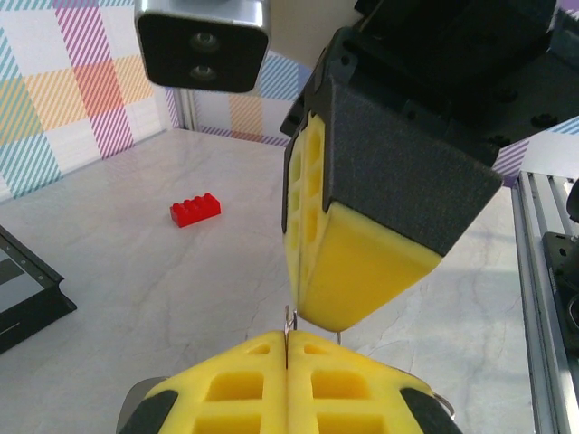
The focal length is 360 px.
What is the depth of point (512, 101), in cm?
10.0
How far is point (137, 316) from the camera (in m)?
0.354
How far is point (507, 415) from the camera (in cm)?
26.8
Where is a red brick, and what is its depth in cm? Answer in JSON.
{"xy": [194, 210], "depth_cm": 49.2}
